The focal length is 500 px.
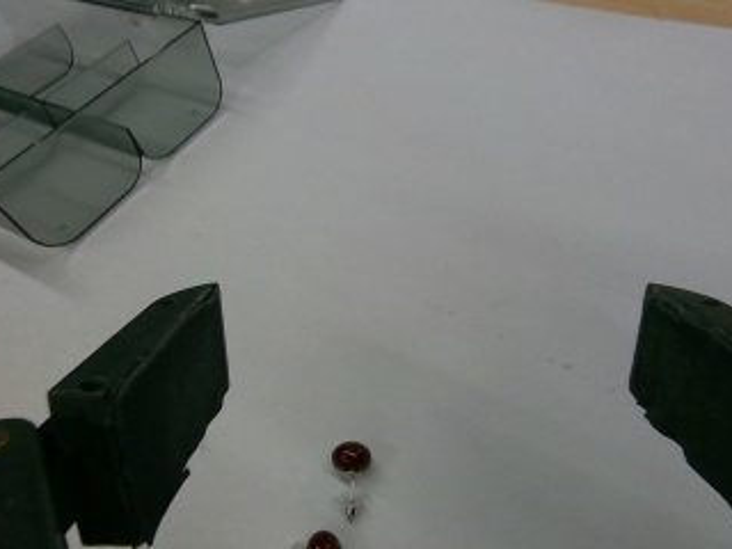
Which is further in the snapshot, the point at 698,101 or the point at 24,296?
the point at 698,101

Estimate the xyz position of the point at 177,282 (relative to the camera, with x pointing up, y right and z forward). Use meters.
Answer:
(-0.003, -0.074, 0.197)

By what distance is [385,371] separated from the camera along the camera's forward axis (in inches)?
6.45

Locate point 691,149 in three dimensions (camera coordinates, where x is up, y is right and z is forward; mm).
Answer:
(54, 142, 210)

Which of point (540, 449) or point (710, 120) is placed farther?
point (710, 120)

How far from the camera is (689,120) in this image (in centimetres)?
22.1

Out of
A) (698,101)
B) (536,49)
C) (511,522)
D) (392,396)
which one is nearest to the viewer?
(511,522)

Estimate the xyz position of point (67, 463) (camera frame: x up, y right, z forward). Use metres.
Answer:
(-0.024, -0.037, 0.062)

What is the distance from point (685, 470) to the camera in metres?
0.135

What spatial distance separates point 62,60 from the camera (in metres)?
0.304

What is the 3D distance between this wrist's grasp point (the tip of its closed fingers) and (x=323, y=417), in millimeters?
63

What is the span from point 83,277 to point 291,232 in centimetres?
8.6

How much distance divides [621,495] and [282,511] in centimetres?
9.4

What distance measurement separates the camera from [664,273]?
0.174 meters

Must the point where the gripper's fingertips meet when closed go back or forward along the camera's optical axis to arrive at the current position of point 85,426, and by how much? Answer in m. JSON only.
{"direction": "back", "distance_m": 0.051}

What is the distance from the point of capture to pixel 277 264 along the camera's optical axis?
19.7cm

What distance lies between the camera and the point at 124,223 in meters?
0.221

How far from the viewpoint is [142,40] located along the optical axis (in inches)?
10.34

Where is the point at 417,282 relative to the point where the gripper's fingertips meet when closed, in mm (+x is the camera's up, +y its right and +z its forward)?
(6, 6, 72)

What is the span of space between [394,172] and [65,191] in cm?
13.6

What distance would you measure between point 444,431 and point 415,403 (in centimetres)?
1.3

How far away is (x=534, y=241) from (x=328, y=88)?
0.144m

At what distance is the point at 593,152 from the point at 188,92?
0.191 meters

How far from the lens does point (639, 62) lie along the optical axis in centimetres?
25.2

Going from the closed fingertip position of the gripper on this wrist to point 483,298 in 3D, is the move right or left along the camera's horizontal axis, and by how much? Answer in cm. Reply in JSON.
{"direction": "right", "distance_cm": 2.9}

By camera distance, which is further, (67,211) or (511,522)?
(67,211)

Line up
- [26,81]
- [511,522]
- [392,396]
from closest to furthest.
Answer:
[511,522] < [392,396] < [26,81]
